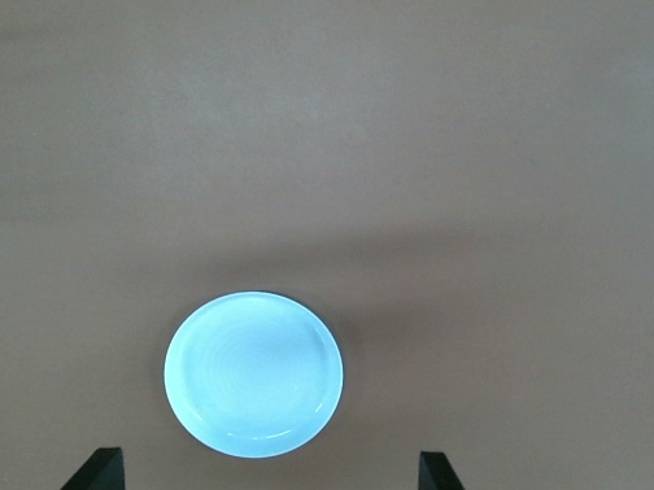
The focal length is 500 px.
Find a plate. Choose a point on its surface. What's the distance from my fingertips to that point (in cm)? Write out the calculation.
Where the fingertips would meet: at (276, 464), depth ~ 16.4 cm
Plate: at (256, 376), depth ~ 53.7 cm
Forward = object depth - fingertip depth = 53.7 - 16.4 = 37.3 cm
Right of the fingertips ~ -4.6 cm
Down from the fingertips ~ 4.1 cm
Distance = sqrt(forward**2 + right**2 + down**2) = sqrt(37.3**2 + (-4.6)**2 + 4.1**2) = 37.8 cm
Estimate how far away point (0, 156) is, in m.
0.485
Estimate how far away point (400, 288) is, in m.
0.524
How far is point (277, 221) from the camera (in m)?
0.506
